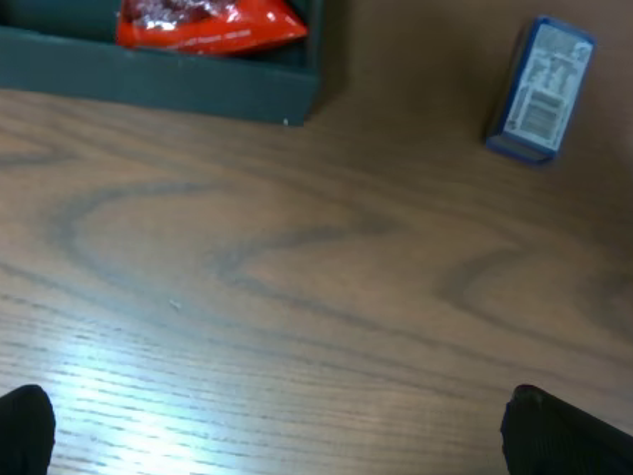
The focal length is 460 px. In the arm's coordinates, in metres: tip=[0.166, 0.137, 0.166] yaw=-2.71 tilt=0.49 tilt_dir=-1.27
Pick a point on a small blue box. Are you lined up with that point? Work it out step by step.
Small blue box: at (552, 62)
Where the gripper would land: (256, 332)
Error right in the image ≈ 0.169 m
Error up in the image ≈ 0.158 m
Image right, in the arm's axes = (cos(yaw), sin(yaw)) = (cos(-2.71), sin(-2.71)) = (-0.908, -0.418)
Image up, in the arm's axes = (-sin(yaw), cos(yaw)) = (0.418, -0.908)
Move = error right * image right + error up * image up = 0.169 * (-0.908, -0.418) + 0.158 * (0.418, -0.908) = (-0.087, -0.214) m
Target = tip + move = (0.166, 0.137) + (-0.087, -0.214) = (0.079, -0.077) m
Distance to move = sqrt((-0.087)^2 + (-0.214)^2) = 0.231 m
Lined up (within 0.02 m)? 0.231 >= 0.02, so no
